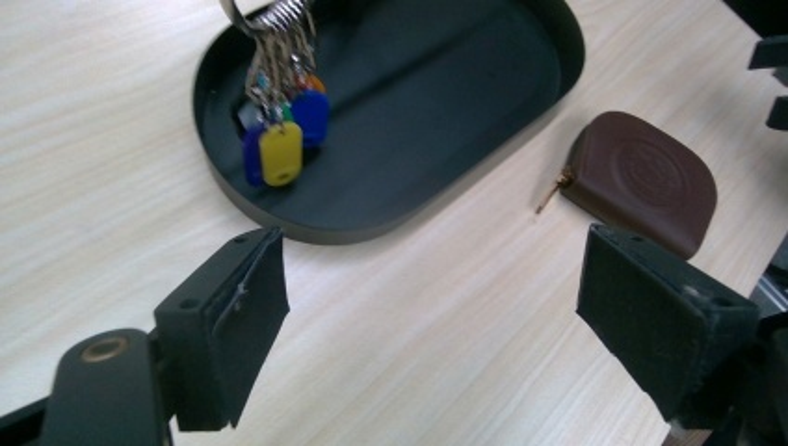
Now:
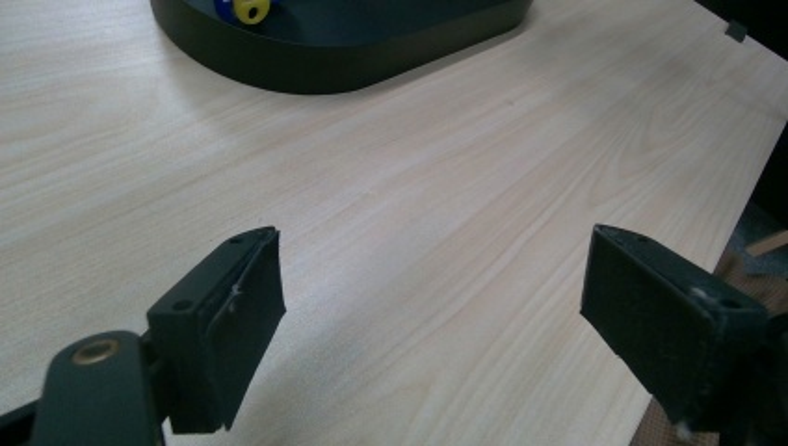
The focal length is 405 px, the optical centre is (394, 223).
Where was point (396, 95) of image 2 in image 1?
[428, 231]
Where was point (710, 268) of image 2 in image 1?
hidden
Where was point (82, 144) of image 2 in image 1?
hidden
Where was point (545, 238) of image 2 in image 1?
[546, 378]
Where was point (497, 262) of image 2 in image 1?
[503, 408]
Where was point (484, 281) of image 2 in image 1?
[491, 429]
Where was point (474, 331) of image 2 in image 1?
out of view
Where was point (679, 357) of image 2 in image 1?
on the gripper
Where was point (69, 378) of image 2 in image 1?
on the gripper
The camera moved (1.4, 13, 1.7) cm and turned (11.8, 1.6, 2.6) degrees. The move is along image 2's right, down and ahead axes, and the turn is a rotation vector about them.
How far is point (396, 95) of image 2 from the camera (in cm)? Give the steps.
In image 1: (428, 231)
Lens distortion: small
With the camera's turn undone = (428, 231) rotated by (-11.8, -1.6, -2.6) degrees = (420, 315)
Disparity in y = 315 - 95 = 220 px
Pixels from centre = 315 - 223 = 92 px
Depth = (focal length * move down - pixels from centre * move ahead) / disparity = (405 * 13 - 92 * 1.7) / 220 = (5265 - 156.4) / 220 = 5108.6 / 220 = 23.2 cm
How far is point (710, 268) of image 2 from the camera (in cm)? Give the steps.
In image 1: hidden, so can't triangulate
Estimated depth ~ 22.3 cm
